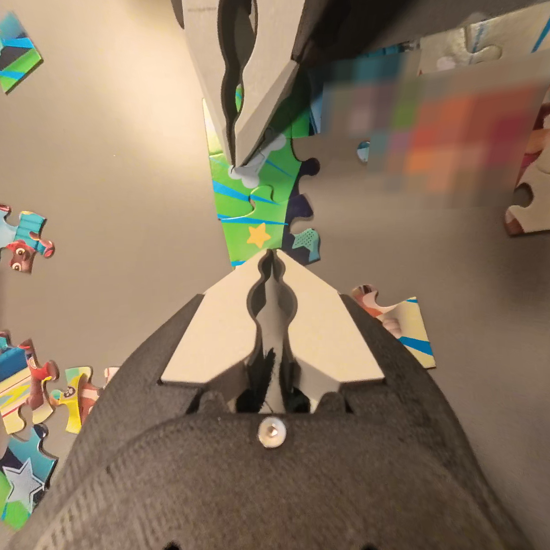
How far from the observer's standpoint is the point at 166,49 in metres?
0.17

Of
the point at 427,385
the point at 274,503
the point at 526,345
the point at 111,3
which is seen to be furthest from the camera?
the point at 111,3

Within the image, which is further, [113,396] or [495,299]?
[495,299]

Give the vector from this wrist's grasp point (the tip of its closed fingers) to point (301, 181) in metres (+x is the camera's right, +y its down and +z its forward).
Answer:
(0.018, -0.047, 0.002)

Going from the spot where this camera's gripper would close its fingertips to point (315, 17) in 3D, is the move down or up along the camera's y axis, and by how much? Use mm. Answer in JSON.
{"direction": "up", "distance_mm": 95}

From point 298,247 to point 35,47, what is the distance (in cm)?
27.2

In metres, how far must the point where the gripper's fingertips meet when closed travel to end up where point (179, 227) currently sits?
0.07

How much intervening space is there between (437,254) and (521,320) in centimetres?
5.8

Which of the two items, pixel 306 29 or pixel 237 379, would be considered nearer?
pixel 237 379

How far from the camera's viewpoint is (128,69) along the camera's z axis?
176mm

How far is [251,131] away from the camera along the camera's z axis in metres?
0.14

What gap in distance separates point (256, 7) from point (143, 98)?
4.58 inches

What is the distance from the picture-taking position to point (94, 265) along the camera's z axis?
0.567 feet

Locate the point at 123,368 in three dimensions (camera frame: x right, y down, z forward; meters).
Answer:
(-0.044, 0.027, 0.067)

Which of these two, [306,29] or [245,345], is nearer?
[245,345]

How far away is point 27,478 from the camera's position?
0.17 m

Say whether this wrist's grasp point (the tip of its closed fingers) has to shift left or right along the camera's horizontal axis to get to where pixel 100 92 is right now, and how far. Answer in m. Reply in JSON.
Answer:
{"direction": "left", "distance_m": 0.135}

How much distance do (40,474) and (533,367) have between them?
1.101 ft

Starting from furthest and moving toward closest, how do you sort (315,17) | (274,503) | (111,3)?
(111,3)
(315,17)
(274,503)

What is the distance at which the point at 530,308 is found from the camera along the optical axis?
13.2 centimetres

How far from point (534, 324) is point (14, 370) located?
35.4 cm

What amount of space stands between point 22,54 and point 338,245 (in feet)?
0.98

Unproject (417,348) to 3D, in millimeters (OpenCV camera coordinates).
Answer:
(86, 44, 140)

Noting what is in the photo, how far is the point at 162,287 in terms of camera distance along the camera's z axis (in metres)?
0.17

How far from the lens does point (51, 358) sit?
0.17 m

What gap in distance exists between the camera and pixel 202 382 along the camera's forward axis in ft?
0.21

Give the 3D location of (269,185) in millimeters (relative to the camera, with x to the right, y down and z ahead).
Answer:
(-4, -61, 157)
